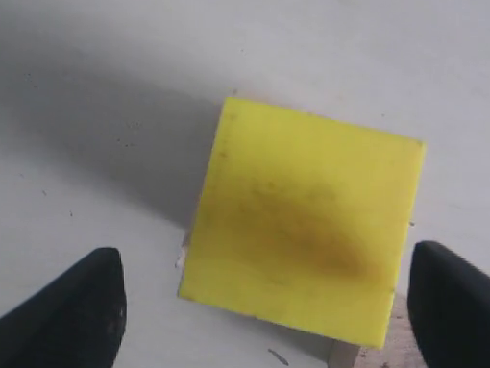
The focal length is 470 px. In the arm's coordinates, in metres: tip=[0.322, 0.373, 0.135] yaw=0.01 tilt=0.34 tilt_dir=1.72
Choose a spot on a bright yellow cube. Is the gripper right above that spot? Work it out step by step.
Bright yellow cube: at (299, 231)
Spot straight below the gripper: (267, 264)
Gap right in the picture ~ 0.009 m
Gap up in the picture ~ 0.010 m
Picture right, in the arm's axes = (cos(yaw), sin(yaw)) = (cos(0.01), sin(0.01)) = (1.000, 0.010)
Picture up, in the arm's axes = (-sin(yaw), cos(yaw)) = (-0.010, 1.000)
Move = gap right * picture right + gap up * picture up = 0.009 * (1.000, 0.010) + 0.010 * (-0.010, 1.000) = (0.009, 0.010) m
Target = tip + move = (0.322, 0.373) + (0.009, 0.010) = (0.331, 0.383) m
Length of the move = sqrt(0.009**2 + 0.010**2) = 0.013 m
Lined up (within 0.02 m)? 0.013 < 0.02, so yes
